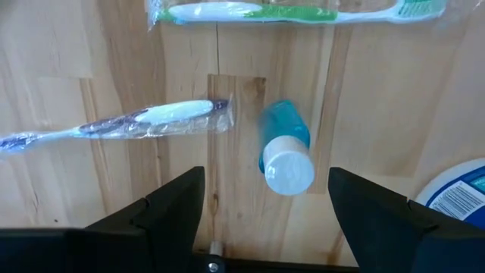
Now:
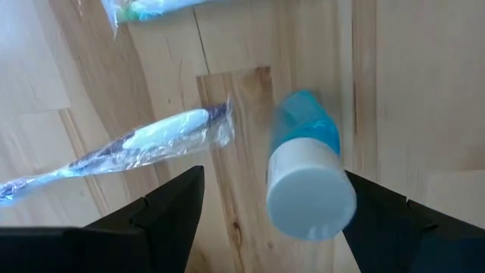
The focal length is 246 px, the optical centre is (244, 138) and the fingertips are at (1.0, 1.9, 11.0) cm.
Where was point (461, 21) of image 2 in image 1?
[402, 73]
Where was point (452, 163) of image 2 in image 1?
[379, 167]
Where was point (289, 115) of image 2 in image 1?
[275, 117]
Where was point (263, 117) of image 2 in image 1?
[253, 115]
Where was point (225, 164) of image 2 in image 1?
[217, 146]
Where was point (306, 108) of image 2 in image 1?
[290, 115]
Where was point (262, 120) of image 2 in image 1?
[252, 117]
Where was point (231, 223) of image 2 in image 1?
[211, 194]
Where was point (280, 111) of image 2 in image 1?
[268, 113]
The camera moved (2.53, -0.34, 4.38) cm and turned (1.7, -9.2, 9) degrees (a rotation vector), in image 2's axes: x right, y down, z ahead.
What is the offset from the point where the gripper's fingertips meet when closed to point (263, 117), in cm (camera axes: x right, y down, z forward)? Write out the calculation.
Same point in image 1: (253, 115)
Lens distortion: small
Corrected for the turn = (253, 115) rotated by (-1.7, 9.2, -9) degrees = (290, 118)
Disparity in x = 290 − 263 = 27 px
Pixels from centre = 290 − 244 = 46 px
Depth = (focal length × move right − pixels from centre × move ahead) ÷ disparity = (246 × 2.53 − 46 × 4.38) ÷ 27 = (622.38 − 201.48) ÷ 27 = 420.9 ÷ 27 = 15.6 cm
Right of the camera = (x − centre x) × depth ÷ focal length = (263 − 244) × 15.6 ÷ 246 = 1.2 cm
Down from the camera = (y − centre y) × depth ÷ focal length = (117 − 138) × 15.6 ÷ 246 = -1.3 cm
From the fingertips = (right, down, depth) − fingertips = (1.2, -1.3, 15.6) − (1.0, 1.9, 11.0) = (0.2, -3.2, 4.6) cm
Between the fingers? no
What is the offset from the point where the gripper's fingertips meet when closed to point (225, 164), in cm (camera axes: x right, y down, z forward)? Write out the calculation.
Same point in image 1: (217, 146)
Lens distortion: small
Corrected for the turn = (217, 146) rotated by (-1.7, 9.2, -9) degrees = (259, 154)
Disparity in x = 259 − 225 = 34 px
Pixels from centre = 259 − 244 = 15 px
Depth = (focal length × move right − pixels from centre × move ahead) ÷ disparity = (246 × 2.53 − 15 × 4.38) ÷ 34 = (622.38 − 65.7) ÷ 34 = 556.68 ÷ 34 = 16.4 cm
Right of the camera = (x − centre x) × depth ÷ focal length = (225 − 244) × 16.4 ÷ 246 = -1.3 cm
Down from the camera = (y − centre y) × depth ÷ focal length = (164 − 138) × 16.4 ÷ 246 = 1.7 cm
From the fingertips = (right, down, depth) − fingertips = (-1.3, 1.7, 16.4) − (1.0, 1.9, 11.0) = (-2.3, -0.2, 5.4) cm
Between the fingers? no
